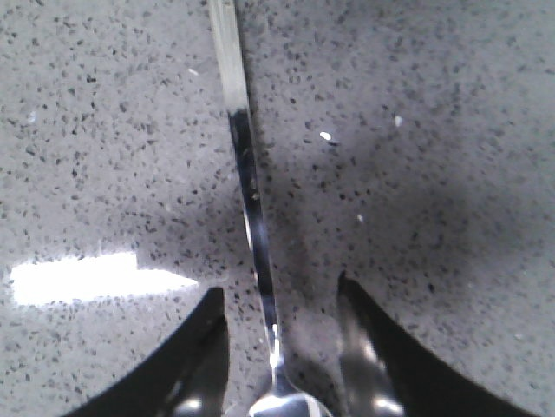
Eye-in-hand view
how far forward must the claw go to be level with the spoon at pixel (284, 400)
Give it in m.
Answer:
0.027m
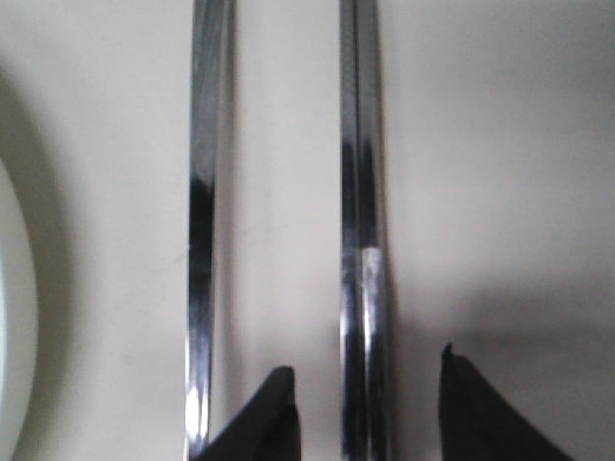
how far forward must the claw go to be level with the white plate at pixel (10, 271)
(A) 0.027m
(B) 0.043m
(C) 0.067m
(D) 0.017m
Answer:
(A)
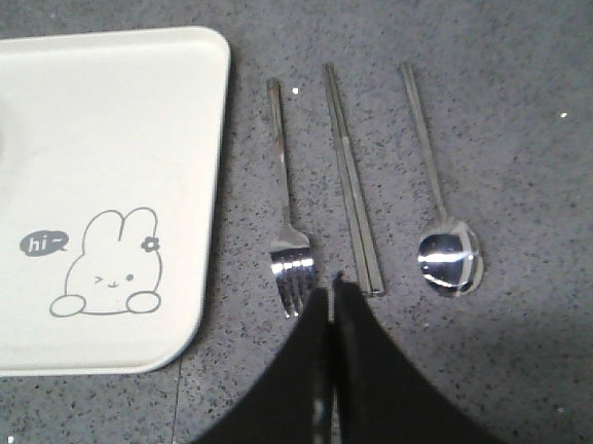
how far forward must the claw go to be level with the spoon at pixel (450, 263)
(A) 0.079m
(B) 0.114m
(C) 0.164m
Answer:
(C)
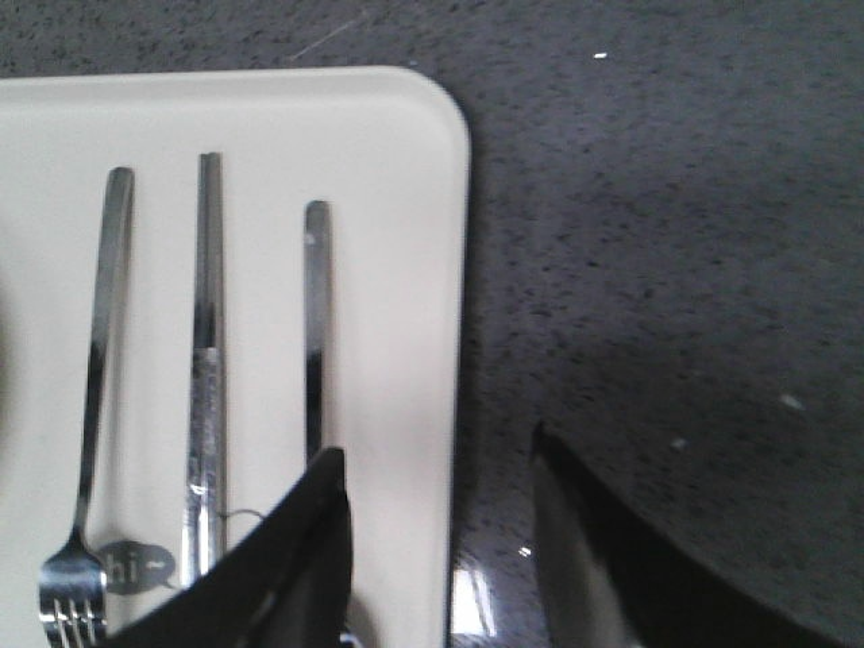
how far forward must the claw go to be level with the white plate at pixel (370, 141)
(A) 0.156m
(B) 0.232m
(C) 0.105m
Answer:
(A)
